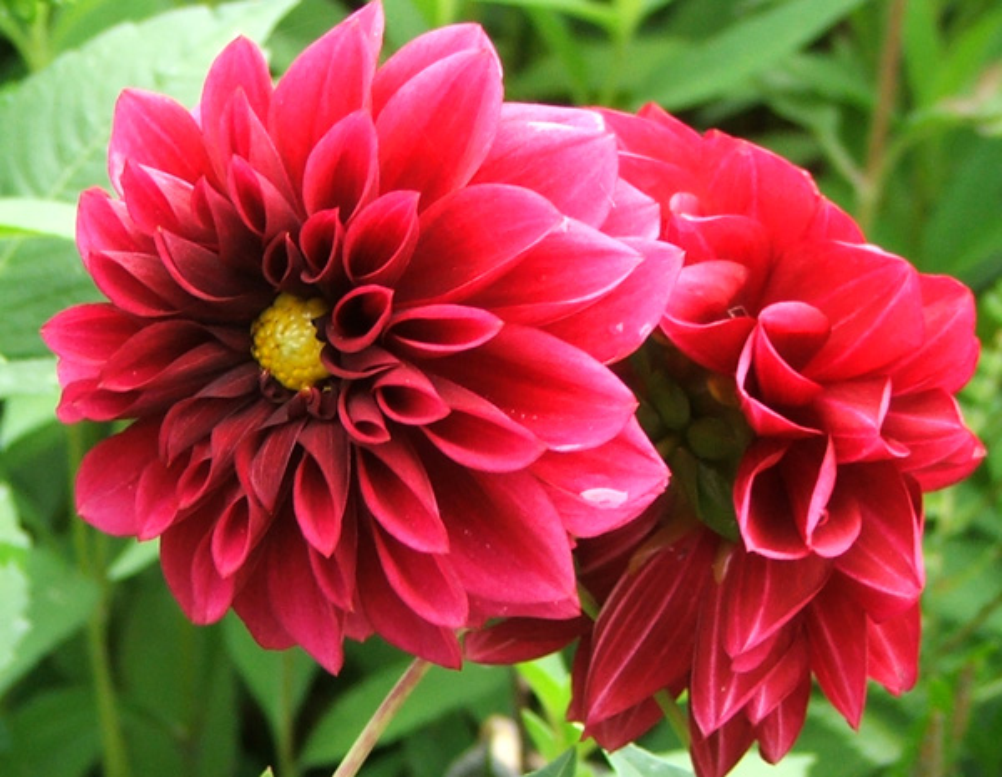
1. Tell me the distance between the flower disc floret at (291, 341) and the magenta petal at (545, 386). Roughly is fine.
4 centimetres
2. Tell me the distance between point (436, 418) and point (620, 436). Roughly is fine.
3 centimetres
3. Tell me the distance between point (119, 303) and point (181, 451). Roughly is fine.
3 centimetres
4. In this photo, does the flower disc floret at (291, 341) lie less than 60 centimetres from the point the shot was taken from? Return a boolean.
true
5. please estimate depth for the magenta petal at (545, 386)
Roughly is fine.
33 centimetres
